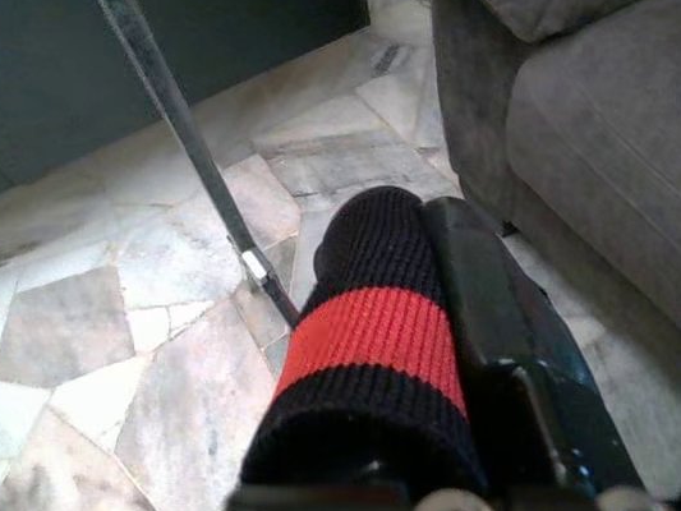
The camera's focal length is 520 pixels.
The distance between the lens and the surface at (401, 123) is 1.170 meters.
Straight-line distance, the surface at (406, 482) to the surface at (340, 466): 0.010 meters.
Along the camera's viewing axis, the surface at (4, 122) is 0.878 meters out.
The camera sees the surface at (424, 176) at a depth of 1.057 meters.
